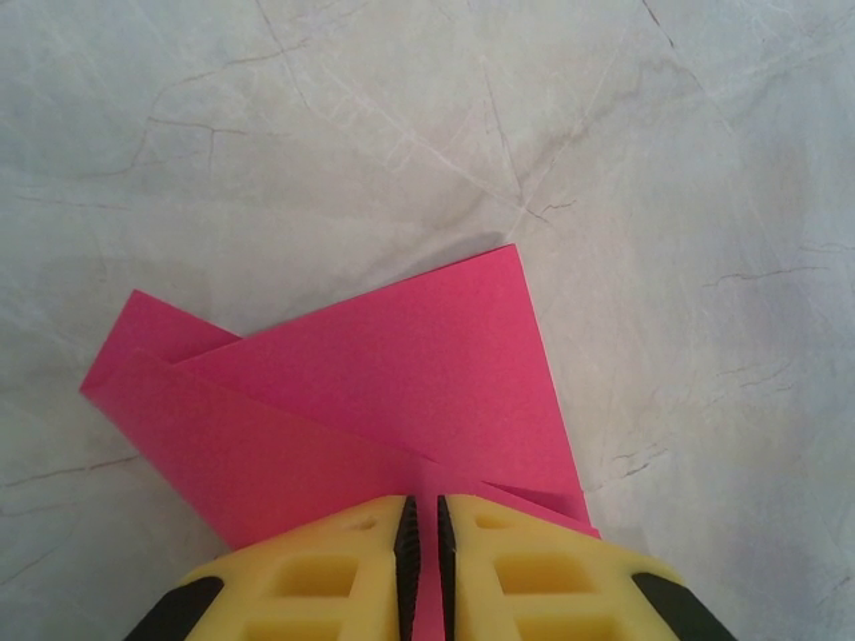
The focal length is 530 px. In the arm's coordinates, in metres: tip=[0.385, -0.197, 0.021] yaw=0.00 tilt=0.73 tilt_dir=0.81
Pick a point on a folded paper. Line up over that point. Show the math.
Folded paper: pixel (386, 389)
Where the gripper would land: (423, 519)
Offset right in the image ≈ -0.008 m
Offset up in the image ≈ 0.023 m
Image right, in the arm's axes = (cos(yaw), sin(yaw)) = (cos(0.00), sin(0.00)) = (1.000, 0.000)
Image up, in the arm's axes = (-sin(yaw), cos(yaw)) = (0.000, 1.000)
Move = offset right * image right + offset up * image up = -0.008 * (1.000, 0.000) + 0.023 * (0.000, 1.000) = (-0.008, 0.023) m
New position = tip + move = (0.385, -0.197) + (-0.008, 0.023) = (0.377, -0.174) m
Distance to move = sqrt((-0.008)^2 + 0.023^2) = 0.024 m
Already lined up (within 0.02 m)? 0.024 >= 0.02, so no
